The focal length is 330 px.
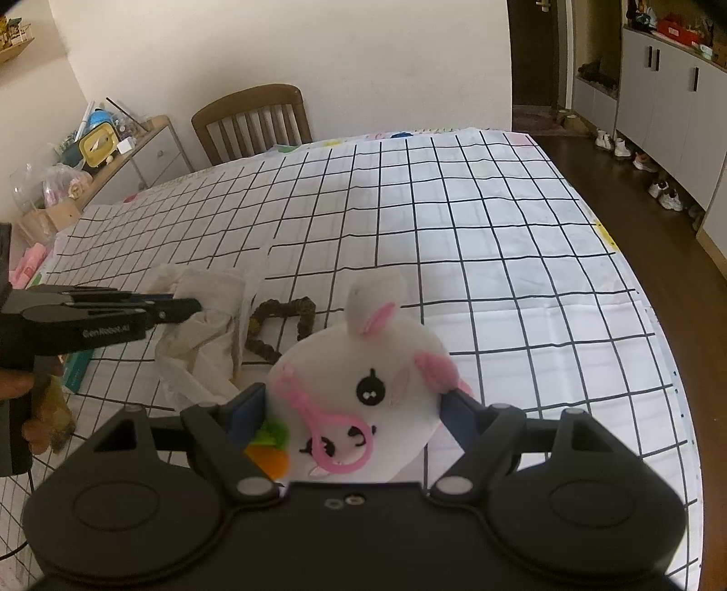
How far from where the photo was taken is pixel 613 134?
1622 mm

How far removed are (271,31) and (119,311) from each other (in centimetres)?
112.0

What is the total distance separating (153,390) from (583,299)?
0.379 m

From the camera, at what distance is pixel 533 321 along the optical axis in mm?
232

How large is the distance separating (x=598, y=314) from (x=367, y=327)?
0.705 feet

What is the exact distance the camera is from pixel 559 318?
8.98 inches

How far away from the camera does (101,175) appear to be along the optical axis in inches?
30.34

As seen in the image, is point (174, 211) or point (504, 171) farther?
point (174, 211)

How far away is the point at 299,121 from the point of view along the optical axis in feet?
3.026

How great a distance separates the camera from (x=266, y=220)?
0.388m

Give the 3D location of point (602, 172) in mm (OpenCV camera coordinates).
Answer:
(1503, -840, 1539)

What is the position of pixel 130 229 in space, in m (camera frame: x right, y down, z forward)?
(-0.390, -0.141, 0.482)

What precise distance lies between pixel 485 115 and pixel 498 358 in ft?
3.843

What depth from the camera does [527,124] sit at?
1.954 meters

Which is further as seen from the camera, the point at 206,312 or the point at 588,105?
the point at 588,105

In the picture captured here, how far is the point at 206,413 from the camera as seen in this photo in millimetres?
86

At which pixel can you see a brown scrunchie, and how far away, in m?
(282, 328), 0.276 m

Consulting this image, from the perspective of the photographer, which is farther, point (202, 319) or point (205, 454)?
point (202, 319)

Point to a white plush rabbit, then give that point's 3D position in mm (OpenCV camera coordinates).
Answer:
(373, 386), at (6, 27, 119)
